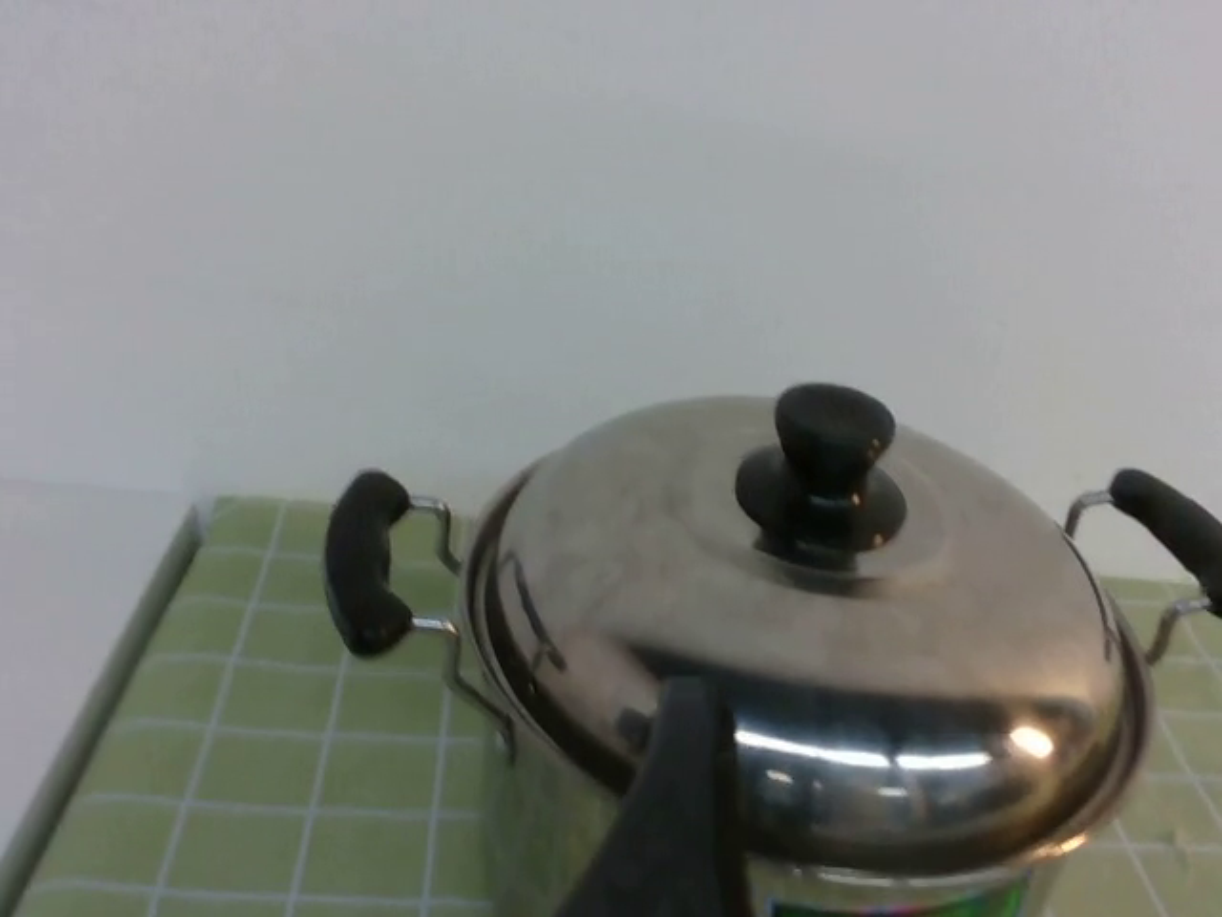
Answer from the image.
Guess how far the black knob seen at (833, 430) is from the lens. In cm, please. about 34.8 centimeters
Could you tell me whether the black knob seen at (833, 430) would fit into a gap 7.3 centimeters wide? yes
Using depth, how far is the lid seen at (905, 639) from the black knob seen at (833, 430)? In cm, please. about 6.5 centimeters
the depth at the lid? In cm, please. about 33.3 centimeters
